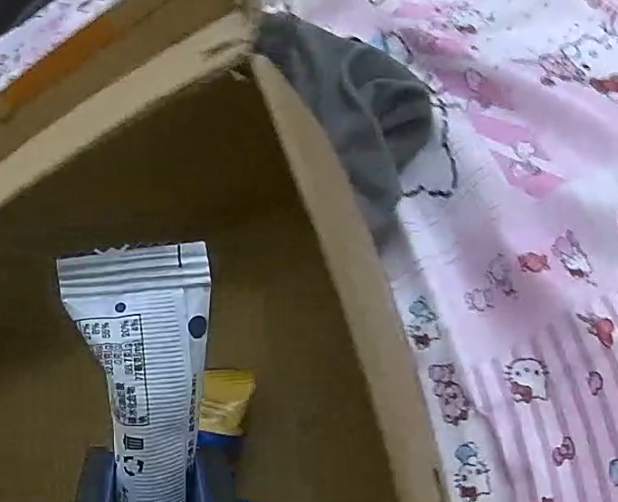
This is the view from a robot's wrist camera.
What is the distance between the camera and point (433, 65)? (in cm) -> 31.1
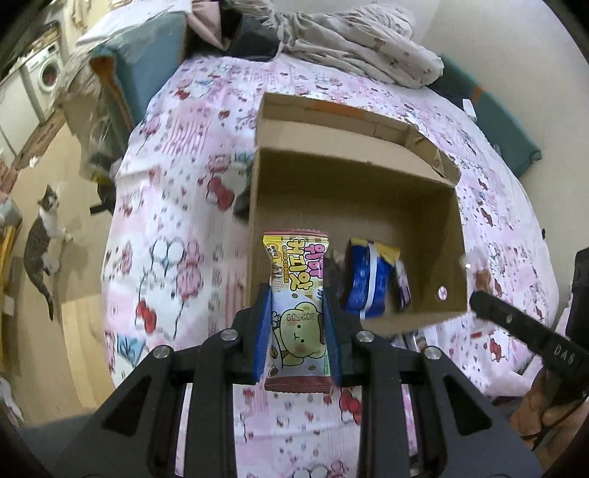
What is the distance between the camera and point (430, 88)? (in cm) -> 89.0
